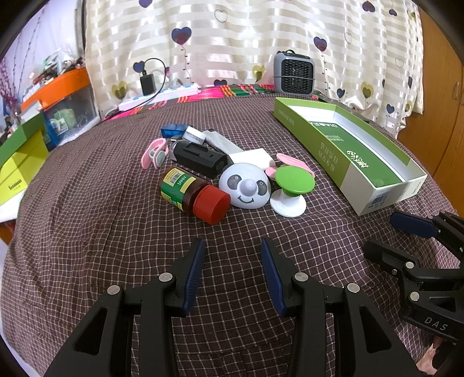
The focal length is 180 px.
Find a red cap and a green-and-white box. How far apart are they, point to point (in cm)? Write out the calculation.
Red cap: at (211, 204), depth ~ 12.4 cm
Green-and-white box: at (374, 174), depth ~ 17.5 cm
Offset across the image ~ 20.1 cm
Depth offset = 17.5 - 12.4 = 5.1 cm
Distance = sqrt(offset across the image**2 + depth offset**2) = sqrt(20.1**2 + 5.1**2) = 20.7 cm
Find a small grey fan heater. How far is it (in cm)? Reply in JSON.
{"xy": [293, 70], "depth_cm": 35.9}
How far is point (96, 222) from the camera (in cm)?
13.5
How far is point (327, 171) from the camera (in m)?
0.176
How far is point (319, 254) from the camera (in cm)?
11.6
